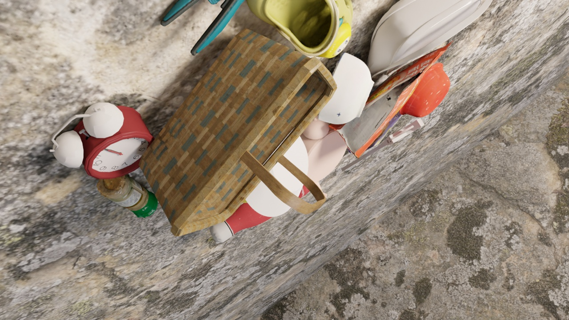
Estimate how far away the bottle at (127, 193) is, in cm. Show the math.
Edge pixels: (100, 179), (152, 214)
True size across the view ~ 8.9 cm
Size in pixels = sqrt((152 - 100)**2 + (214 - 179)**2) = 63 px
Focal length ~ 410 px
Distance from the camera = focal length * true size / size in pixels = 410 * 8.9 / 63 = 57.9 cm
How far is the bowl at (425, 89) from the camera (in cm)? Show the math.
Edge pixels: (439, 62), (403, 114)
True size across the view ~ 13.2 cm
Size in pixels = sqrt((439 - 403)**2 + (114 - 62)**2) = 63 px
Distance from the camera = focal length * true size / size in pixels = 410 * 13.2 / 63 = 85.9 cm
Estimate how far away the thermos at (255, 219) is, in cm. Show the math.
Edge pixels: (211, 234), (306, 186)
True size across the view ~ 22.6 cm
Size in pixels = sqrt((306 - 211)**2 + (234 - 186)**2) = 106 px
Distance from the camera = focal length * true size / size in pixels = 410 * 22.6 / 106 = 87.4 cm
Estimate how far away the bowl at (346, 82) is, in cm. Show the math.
Edge pixels: (359, 58), (332, 124)
True size across the view ~ 11.3 cm
Size in pixels = sqrt((359 - 332)**2 + (124 - 58)**2) = 71 px
Distance from the camera = focal length * true size / size in pixels = 410 * 11.3 / 71 = 65.3 cm
